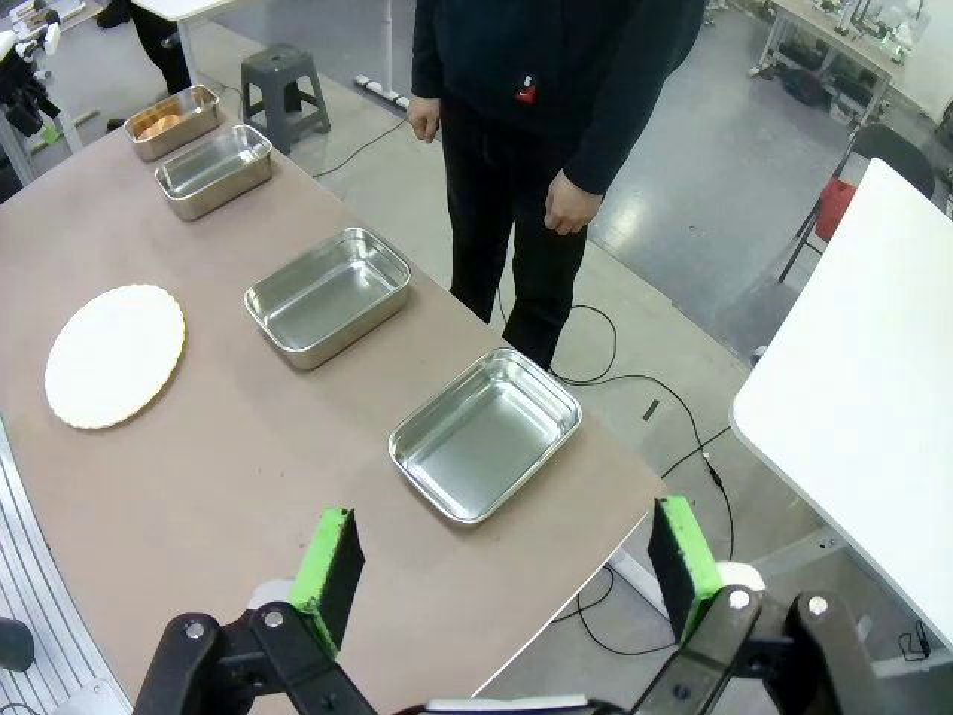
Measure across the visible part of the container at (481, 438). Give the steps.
Physical span: about 18.3 cm
Edges: (422, 492), (546, 374)
Span in the image = sqrt((546 - 422)^2 + (492 - 374)^2) = 171 px
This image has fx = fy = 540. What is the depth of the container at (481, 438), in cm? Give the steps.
Distance from the camera = focal length * physical span / span in the image = 540 * 18.3 / 171 = 57.8 cm
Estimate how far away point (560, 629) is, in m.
1.30
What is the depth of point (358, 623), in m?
0.47
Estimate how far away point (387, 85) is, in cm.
259.9
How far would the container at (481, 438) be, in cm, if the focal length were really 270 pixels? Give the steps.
Distance from the camera = focal length * physical span / span in the image = 270 * 18.3 / 171 = 28.9 cm
